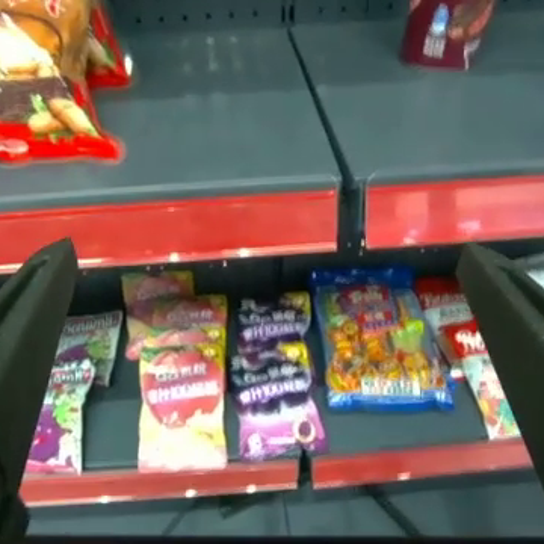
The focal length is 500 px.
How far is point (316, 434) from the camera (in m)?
0.612
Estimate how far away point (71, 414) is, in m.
0.622
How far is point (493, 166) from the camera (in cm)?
32.6
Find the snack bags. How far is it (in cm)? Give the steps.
Location: (257, 377)
Opposite edges: (230, 380), (312, 372)
Apparent size = √((312 - 230)² + (380 - 372)²) = 82 px
Actual size ≈ 10.9 cm
Depth = focal length · actual size / apparent size = 500 · 10.9 / 82 = 66.5 cm
